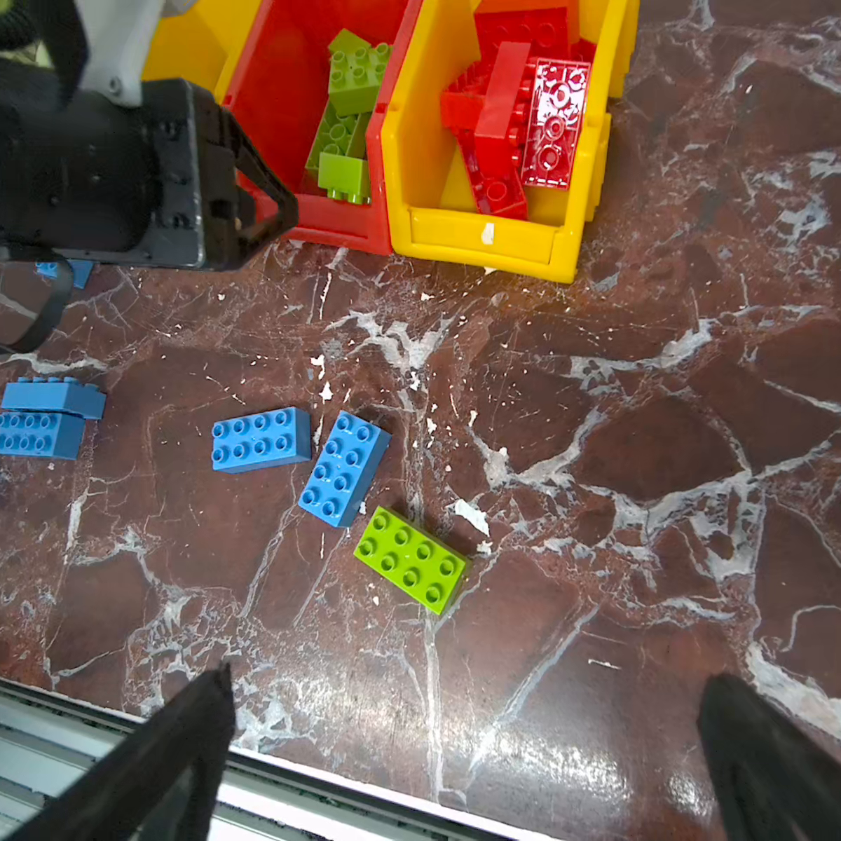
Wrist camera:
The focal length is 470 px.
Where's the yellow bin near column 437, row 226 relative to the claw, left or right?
left
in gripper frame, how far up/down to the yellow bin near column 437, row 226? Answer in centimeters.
up 5.8 centimeters
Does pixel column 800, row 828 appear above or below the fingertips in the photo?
below
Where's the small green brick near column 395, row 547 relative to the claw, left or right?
left
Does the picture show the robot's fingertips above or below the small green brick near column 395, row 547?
below
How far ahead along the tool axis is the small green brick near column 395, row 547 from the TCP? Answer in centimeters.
around 15.9 centimeters
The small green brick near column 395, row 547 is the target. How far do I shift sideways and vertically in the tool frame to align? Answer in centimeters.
left 3.6 centimeters and down 10.1 centimeters
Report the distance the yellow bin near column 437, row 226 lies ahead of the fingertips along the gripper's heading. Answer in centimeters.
around 25.3 centimeters
